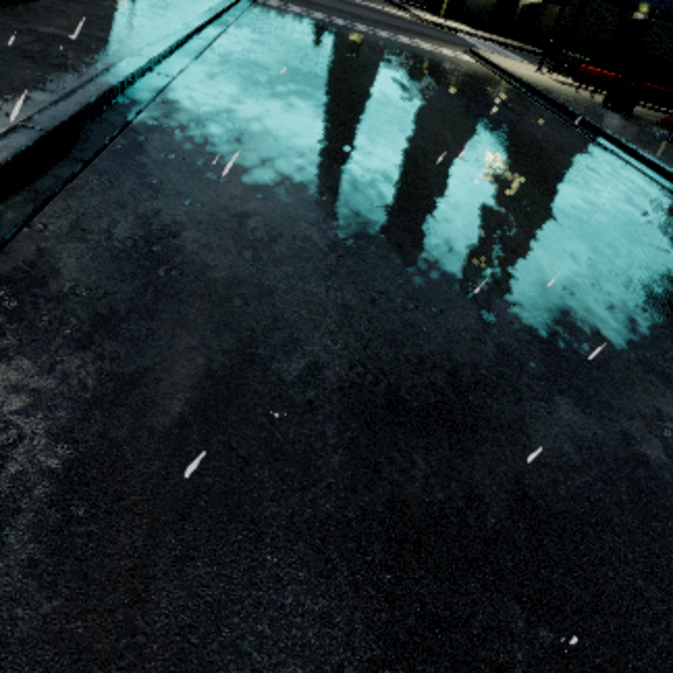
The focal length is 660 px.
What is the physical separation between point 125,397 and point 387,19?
136ft

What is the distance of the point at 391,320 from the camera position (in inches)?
226

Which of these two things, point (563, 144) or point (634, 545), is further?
point (563, 144)

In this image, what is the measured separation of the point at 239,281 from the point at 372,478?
7.67 ft

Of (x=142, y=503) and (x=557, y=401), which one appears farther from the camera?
(x=557, y=401)

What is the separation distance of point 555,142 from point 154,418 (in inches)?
587

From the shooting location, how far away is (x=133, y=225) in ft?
19.7

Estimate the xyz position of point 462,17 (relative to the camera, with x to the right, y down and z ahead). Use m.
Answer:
(11.83, -29.98, 60.28)

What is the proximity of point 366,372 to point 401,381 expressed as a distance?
272 mm

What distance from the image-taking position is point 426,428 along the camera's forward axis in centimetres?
453

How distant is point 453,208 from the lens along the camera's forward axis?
9066 mm

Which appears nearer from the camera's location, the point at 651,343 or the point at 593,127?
the point at 651,343

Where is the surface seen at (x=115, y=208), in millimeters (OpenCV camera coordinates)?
(-2078, -1218, 6192)

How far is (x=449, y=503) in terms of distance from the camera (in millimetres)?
3963

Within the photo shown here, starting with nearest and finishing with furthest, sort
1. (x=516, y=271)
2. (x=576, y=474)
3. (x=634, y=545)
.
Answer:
1. (x=634, y=545)
2. (x=576, y=474)
3. (x=516, y=271)

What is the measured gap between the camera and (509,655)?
3.20 m

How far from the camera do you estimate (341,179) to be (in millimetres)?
8854

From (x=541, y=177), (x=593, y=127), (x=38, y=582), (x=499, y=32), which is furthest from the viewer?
(x=499, y=32)

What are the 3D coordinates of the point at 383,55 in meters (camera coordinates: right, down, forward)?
(1.67, -9.98, 22.81)

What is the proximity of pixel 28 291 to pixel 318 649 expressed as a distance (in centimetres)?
316

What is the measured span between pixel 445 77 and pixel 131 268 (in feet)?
62.8

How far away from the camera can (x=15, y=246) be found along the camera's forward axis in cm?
514

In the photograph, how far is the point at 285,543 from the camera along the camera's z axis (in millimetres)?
3396
